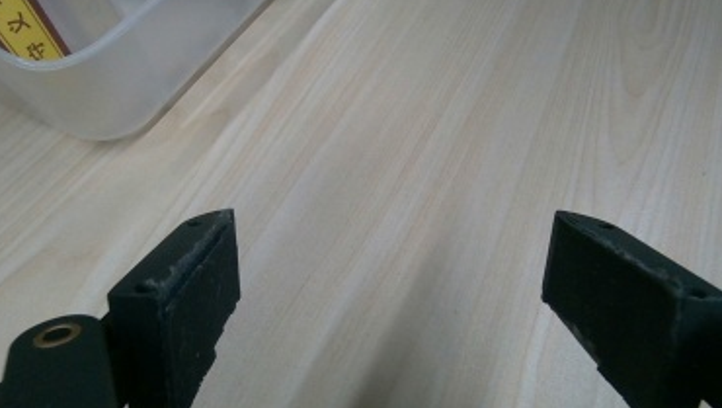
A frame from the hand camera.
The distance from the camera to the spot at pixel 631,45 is 22.4 cm.
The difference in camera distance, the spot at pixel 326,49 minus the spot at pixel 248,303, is 6.6 cm.
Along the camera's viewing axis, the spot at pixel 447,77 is 20.8 cm out.
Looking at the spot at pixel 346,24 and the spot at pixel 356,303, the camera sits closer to the spot at pixel 356,303.
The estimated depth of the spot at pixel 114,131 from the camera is 17.0 cm.
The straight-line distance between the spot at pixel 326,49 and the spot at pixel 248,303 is 13.3 cm.
